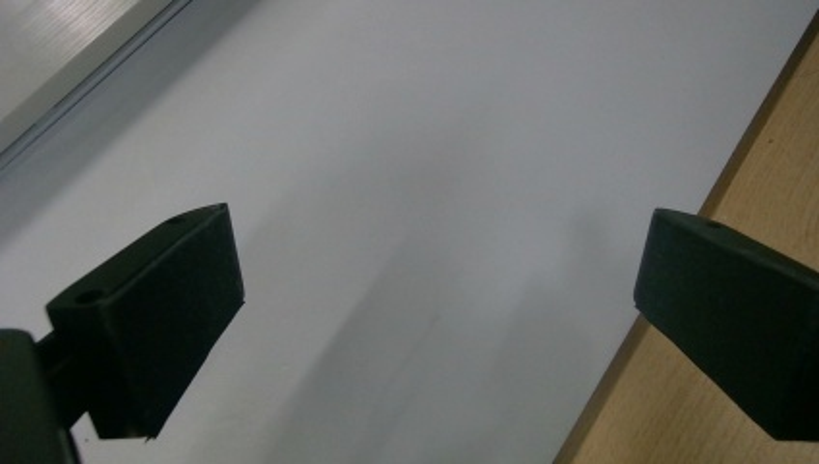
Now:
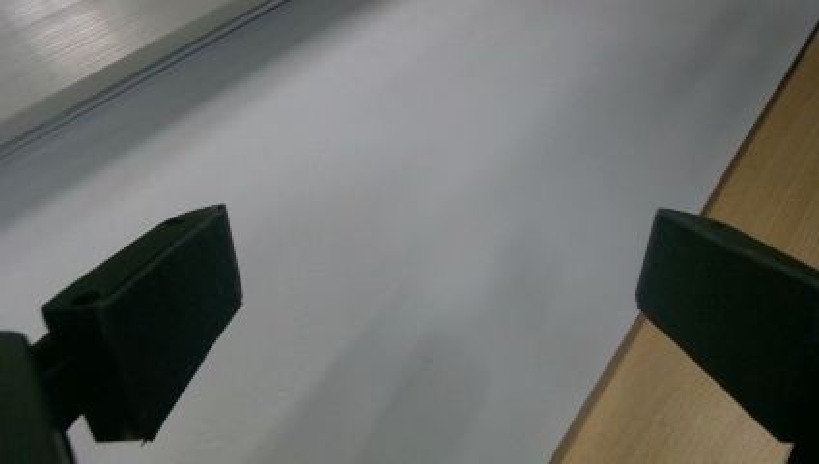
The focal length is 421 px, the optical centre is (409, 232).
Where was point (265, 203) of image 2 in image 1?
[255, 170]
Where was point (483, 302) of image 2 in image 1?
[496, 247]
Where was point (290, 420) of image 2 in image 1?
[298, 395]
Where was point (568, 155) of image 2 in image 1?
[590, 60]
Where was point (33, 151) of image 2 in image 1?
[35, 151]
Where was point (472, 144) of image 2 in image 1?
[473, 66]
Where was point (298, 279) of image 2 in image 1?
[294, 246]
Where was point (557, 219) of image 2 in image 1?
[579, 139]
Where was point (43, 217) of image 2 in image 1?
[50, 216]
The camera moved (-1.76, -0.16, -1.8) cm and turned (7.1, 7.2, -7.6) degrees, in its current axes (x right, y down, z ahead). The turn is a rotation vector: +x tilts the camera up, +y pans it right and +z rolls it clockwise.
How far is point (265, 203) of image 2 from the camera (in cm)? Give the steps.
Same point in image 1: (255, 170)
Lens distortion: small
With the camera's turn undone = (255, 170) rotated by (-7.1, -7.2, 7.6) degrees = (201, 196)
Disparity in x = 201 − 265 = -64 px
Pixels from centre = 201 − 409 = -208 px
Depth = (focal length × move right − pixels from centre × move ahead) ÷ disparity = (421 × (-1.76) − (-208) × (-1.8)) ÷ (-64) = (-740.96 − 374.4) ÷ (-64) = -1115.36 ÷ (-64) = 17.4 cm
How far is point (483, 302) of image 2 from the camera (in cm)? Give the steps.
Same point in image 1: (496, 247)
Lens distortion: small
With the camera's turn undone = (496, 247) rotated by (-7.1, -7.2, 7.6) degrees = (437, 307)
Disparity in x = 437 − 483 = -46 px
Pixels from centre = 437 − 409 = 28 px
Depth = (focal length × move right − pixels from centre × move ahead) ÷ disparity = (421 × (-1.76) − 28 × (-1.8)) ÷ (-46) = (-740.96 − (-50.4)) ÷ (-46) = -690.56 ÷ (-46) = 15.0 cm
